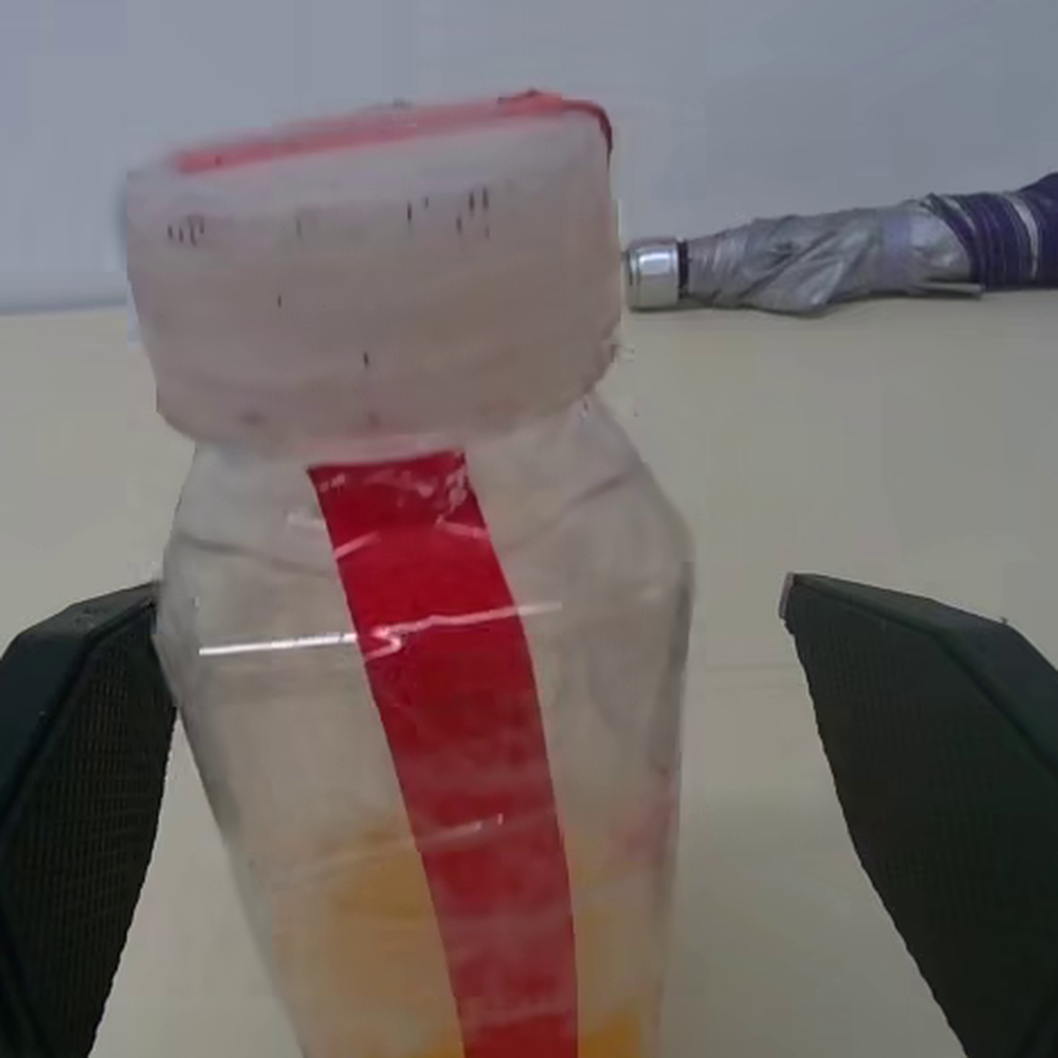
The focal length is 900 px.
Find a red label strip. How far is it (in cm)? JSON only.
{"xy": [445, 626], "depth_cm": 7.1}
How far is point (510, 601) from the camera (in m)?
0.066
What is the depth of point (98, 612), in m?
0.081
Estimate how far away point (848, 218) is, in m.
0.457
